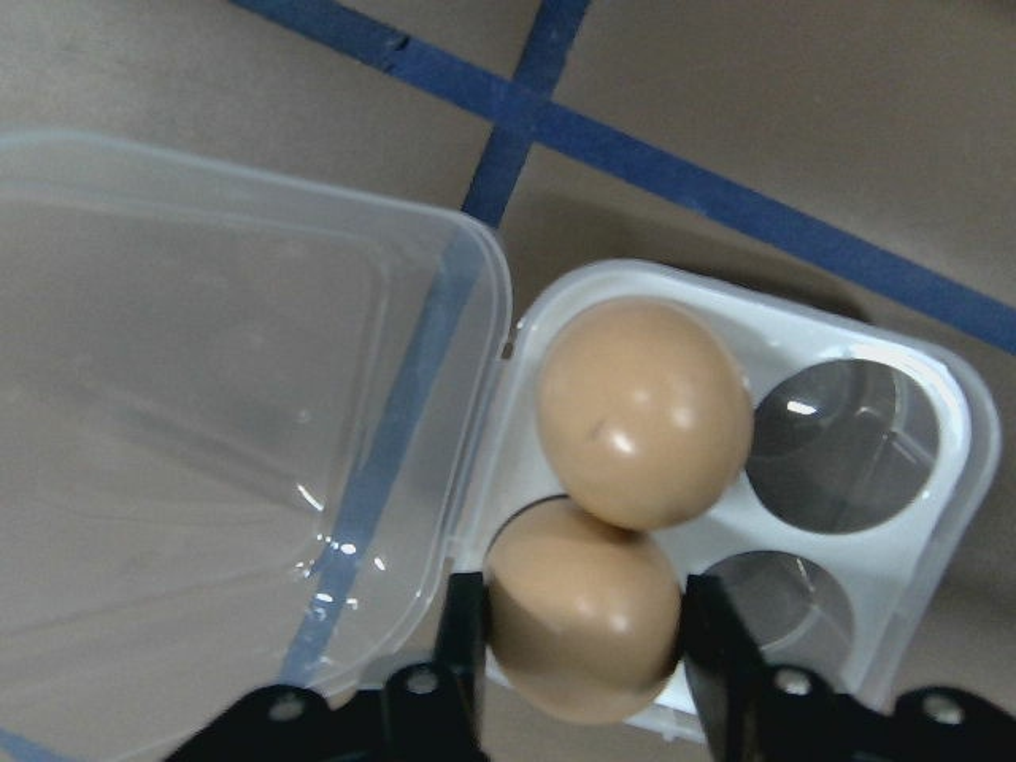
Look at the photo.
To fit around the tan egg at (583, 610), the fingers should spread 4.1 cm.
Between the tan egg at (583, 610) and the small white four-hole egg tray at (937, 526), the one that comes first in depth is the tan egg.
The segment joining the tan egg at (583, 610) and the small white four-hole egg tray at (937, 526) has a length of 8.2 cm.
